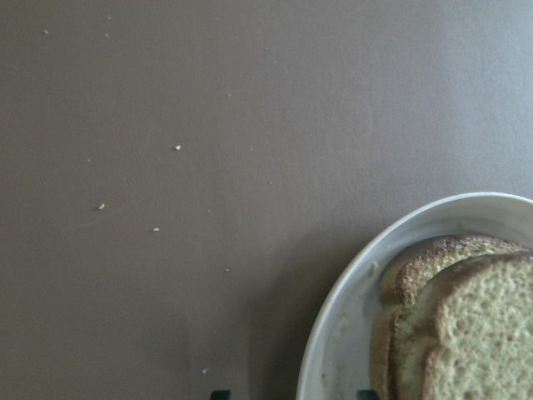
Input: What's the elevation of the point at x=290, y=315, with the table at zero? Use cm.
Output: approximately 0.0 centimeters
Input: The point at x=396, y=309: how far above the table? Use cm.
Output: approximately 2.1 centimeters
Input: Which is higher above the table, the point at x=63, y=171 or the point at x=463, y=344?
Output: the point at x=463, y=344
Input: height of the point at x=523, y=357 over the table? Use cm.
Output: approximately 5.5 centimeters
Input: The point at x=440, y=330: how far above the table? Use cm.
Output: approximately 5.2 centimeters
